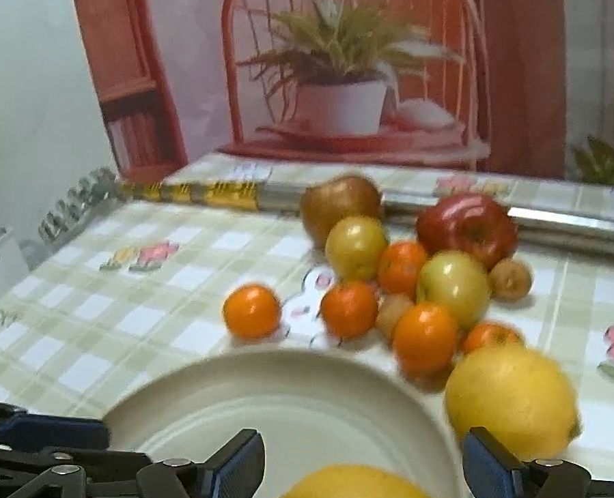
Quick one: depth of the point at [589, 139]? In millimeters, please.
647 mm.
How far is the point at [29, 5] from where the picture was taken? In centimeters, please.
118.8 cm.
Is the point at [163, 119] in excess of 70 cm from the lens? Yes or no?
Yes.
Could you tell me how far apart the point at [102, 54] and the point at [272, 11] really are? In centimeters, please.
39.3 cm.
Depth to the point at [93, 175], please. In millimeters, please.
750 mm.
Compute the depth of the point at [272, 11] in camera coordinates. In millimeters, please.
757 mm.
